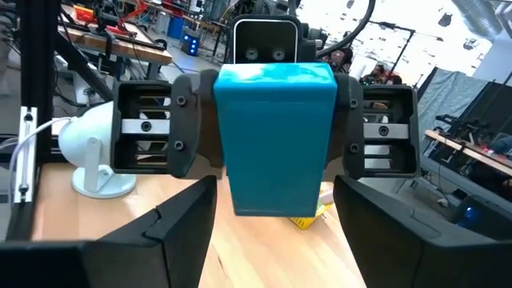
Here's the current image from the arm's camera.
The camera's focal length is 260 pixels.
<question>How far does the light blue block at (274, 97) sit from the gripper fingertips?
(a) 0.028m
(b) 0.019m
(c) 0.042m</question>
<answer>(c) 0.042m</answer>
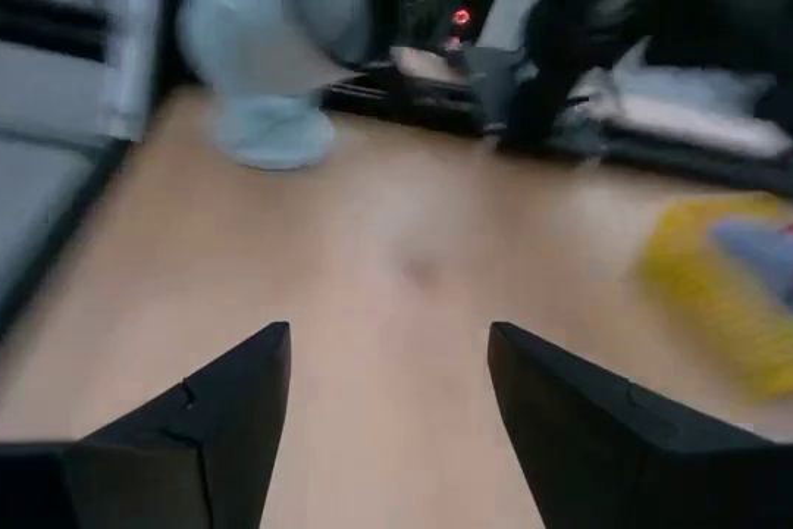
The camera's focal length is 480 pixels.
<question>How far does the yellow tray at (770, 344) sit from the gripper fingertips?
(a) 0.543m
(b) 0.331m</question>
<answer>(b) 0.331m</answer>
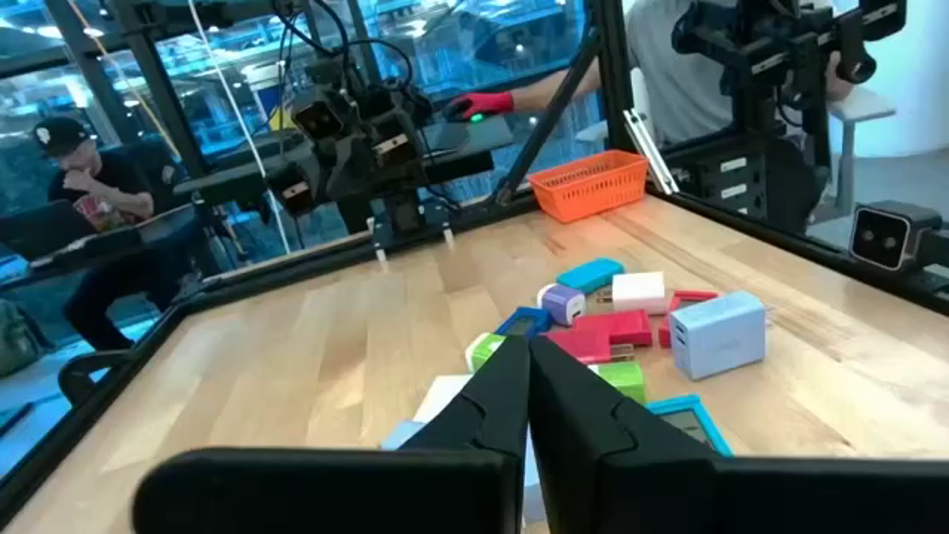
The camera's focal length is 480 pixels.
<question>How far does the red plastic block at (625, 325) sit from the gripper fingertips?
(a) 0.534m
(b) 0.306m</question>
<answer>(b) 0.306m</answer>
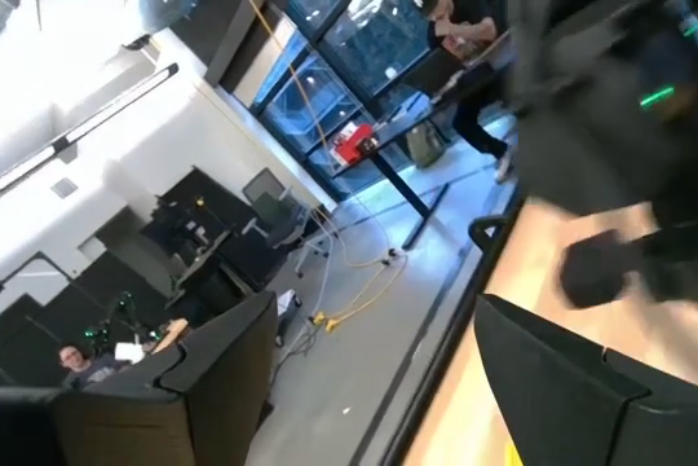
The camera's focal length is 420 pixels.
<question>How far does the green light at (666, 91) sit from the gripper fingertips?
(a) 1.440m
(b) 0.673m
(c) 0.147m
(d) 0.315m</question>
<answer>(c) 0.147m</answer>
